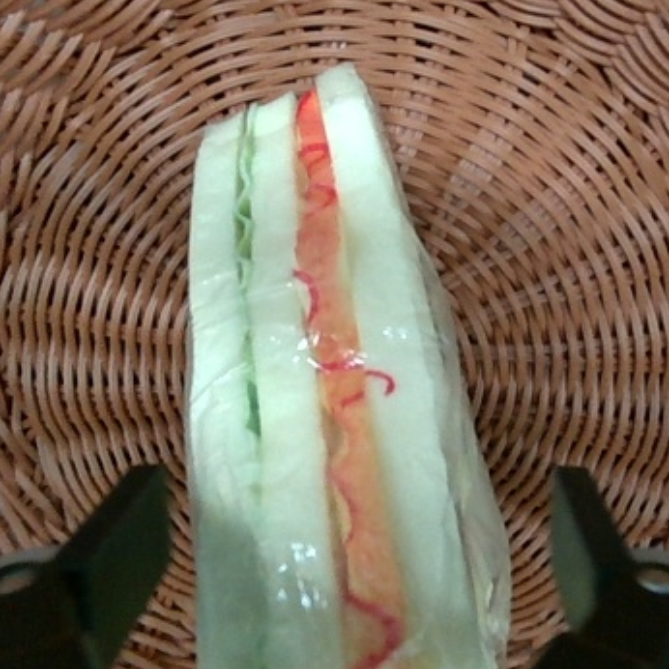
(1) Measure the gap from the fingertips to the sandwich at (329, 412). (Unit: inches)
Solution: 1.3 inches
